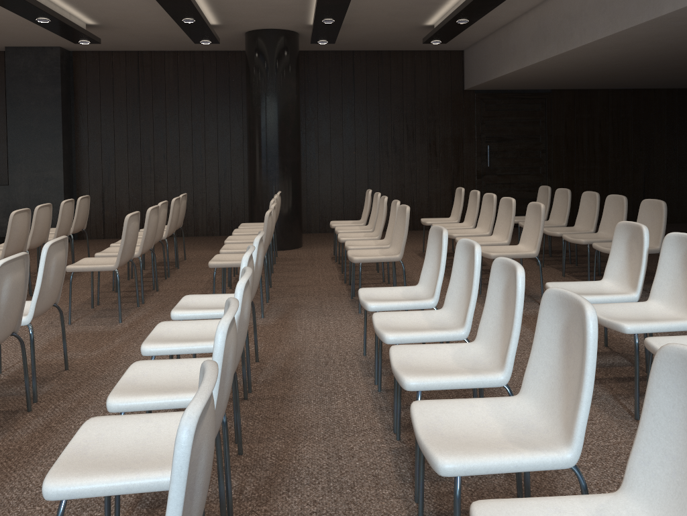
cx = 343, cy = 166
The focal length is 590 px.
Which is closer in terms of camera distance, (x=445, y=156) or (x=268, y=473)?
(x=268, y=473)

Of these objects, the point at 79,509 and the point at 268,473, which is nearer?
the point at 79,509

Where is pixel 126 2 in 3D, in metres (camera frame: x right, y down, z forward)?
(-2.50, -1.89, 6.77)

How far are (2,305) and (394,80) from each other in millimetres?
8137

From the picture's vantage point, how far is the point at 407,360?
260cm

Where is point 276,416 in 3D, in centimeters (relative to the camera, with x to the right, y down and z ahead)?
(-35, 131, 309)

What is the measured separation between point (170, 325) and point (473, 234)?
13.3ft

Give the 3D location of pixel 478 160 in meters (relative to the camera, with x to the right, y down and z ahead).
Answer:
(2.39, -0.12, 10.41)

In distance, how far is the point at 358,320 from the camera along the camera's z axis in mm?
4857

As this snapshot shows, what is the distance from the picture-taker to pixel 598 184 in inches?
418

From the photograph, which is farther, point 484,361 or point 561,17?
point 561,17

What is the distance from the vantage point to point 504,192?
34.4 feet

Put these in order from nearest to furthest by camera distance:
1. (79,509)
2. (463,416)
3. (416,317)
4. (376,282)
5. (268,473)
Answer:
(463,416), (79,509), (268,473), (416,317), (376,282)

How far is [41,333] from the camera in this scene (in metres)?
4.63

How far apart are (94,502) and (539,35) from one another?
661 centimetres

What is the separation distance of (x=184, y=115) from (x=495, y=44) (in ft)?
17.1

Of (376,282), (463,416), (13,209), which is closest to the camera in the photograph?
(463,416)

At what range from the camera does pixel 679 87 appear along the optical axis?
34.3 feet

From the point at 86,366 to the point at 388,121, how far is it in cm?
716

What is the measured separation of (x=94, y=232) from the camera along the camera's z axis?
9886 millimetres

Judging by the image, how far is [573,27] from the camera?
249 inches

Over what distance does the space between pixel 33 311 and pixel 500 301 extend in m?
2.58

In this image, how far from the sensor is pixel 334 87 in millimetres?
10171
